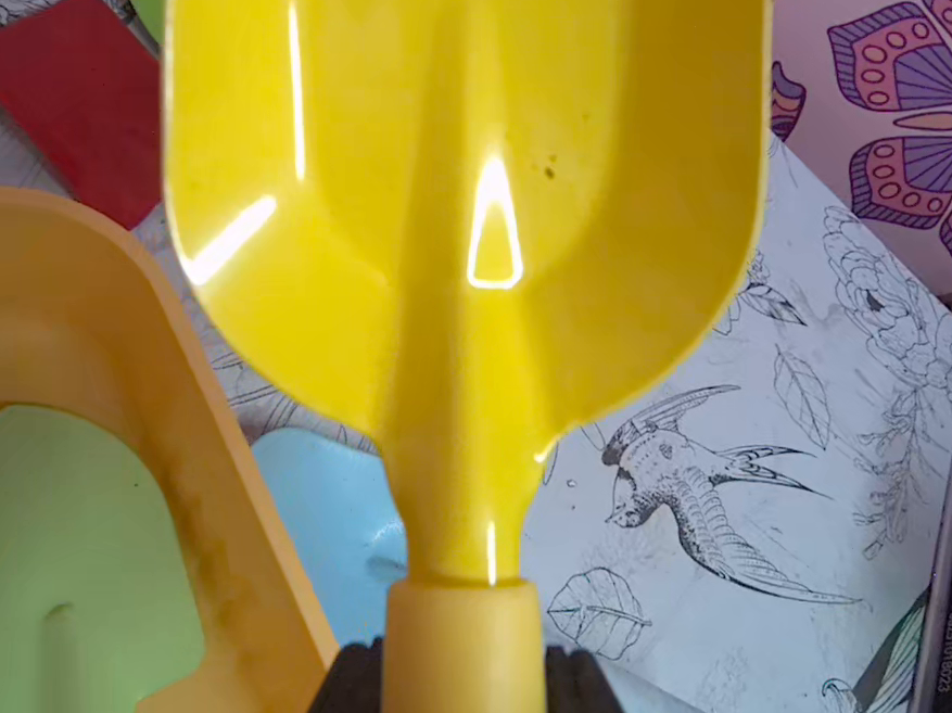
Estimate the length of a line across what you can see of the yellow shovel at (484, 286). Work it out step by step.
Real size ≈ 6.3 cm
Edges: (191, 285), (737, 288)
Size in pixels = √((737 − 191)² + (288 − 285)²) = 546 px
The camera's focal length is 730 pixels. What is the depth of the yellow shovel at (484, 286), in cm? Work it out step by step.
Distance = focal length × real size / size in pixels = 730 × 6.3 / 546 = 8.4 cm
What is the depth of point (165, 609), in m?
0.223
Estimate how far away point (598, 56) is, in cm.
9.5
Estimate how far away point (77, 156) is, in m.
0.279
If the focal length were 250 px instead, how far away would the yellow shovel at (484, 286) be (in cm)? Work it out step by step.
Distance = focal length × real size / size in pixels = 250 × 6.3 / 546 = 2.9 cm
